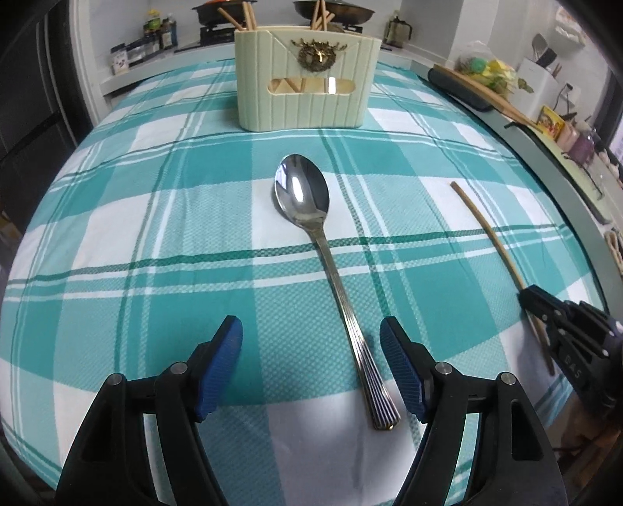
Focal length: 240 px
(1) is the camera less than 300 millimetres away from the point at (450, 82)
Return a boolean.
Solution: False
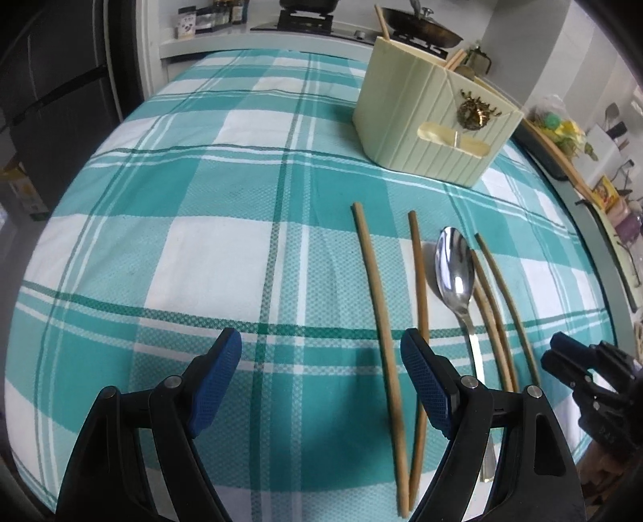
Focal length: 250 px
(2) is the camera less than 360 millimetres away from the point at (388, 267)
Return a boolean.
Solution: True
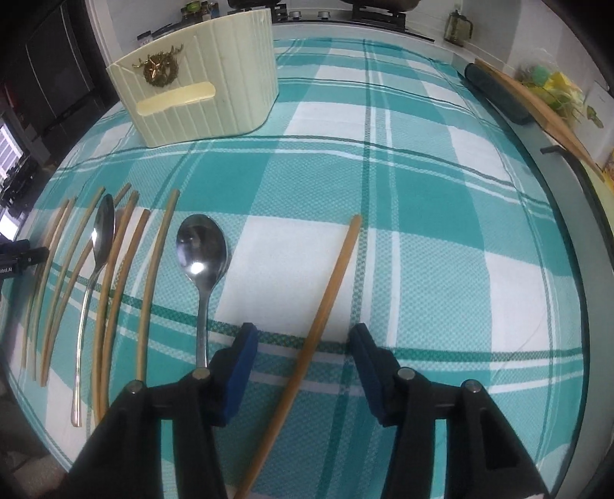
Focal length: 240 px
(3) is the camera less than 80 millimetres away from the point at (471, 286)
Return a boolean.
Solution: False
